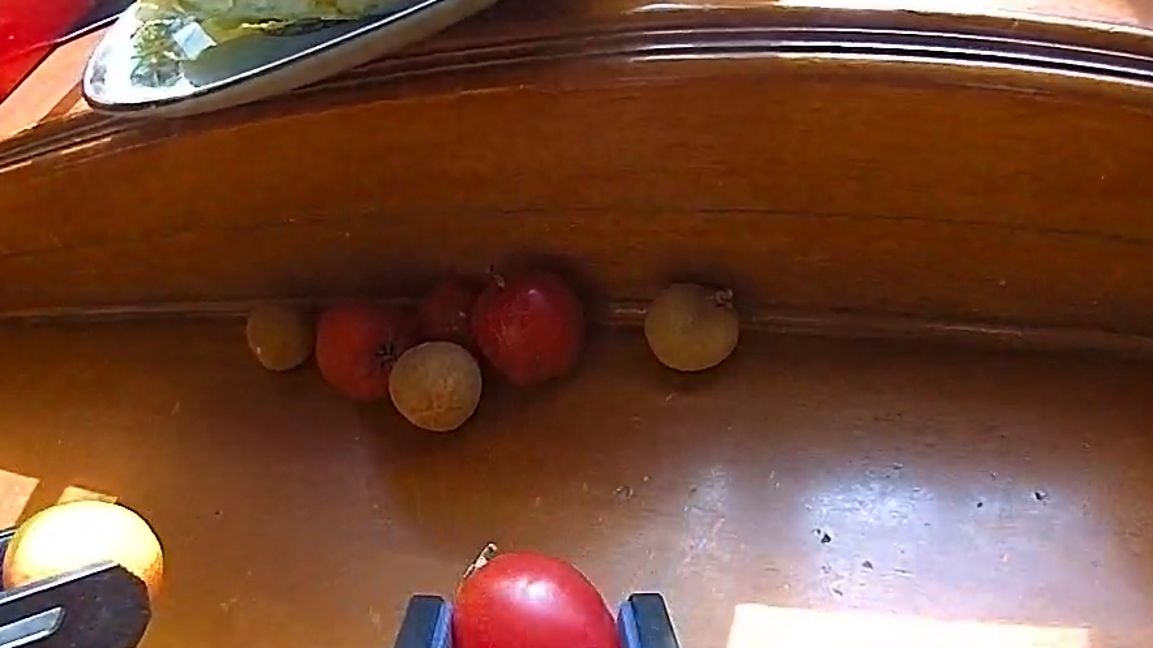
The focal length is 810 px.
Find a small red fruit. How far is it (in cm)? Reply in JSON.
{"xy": [536, 634], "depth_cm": 11.0}
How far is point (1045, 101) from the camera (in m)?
0.142
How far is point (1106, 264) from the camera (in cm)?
17.0
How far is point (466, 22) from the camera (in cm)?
18.7
